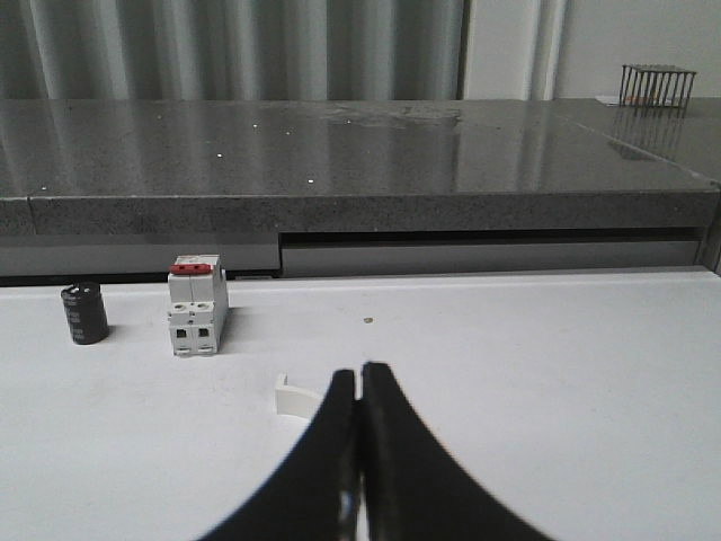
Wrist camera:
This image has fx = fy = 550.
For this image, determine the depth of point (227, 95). Close to 108.8 centimetres.
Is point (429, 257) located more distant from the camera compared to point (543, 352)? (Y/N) Y.
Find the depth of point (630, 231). Maybe 61.3 centimetres.
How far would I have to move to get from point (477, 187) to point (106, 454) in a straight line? About 40.6 centimetres, straight-line.
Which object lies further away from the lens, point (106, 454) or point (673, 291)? I think point (673, 291).
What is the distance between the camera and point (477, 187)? About 57.1 centimetres from the camera.
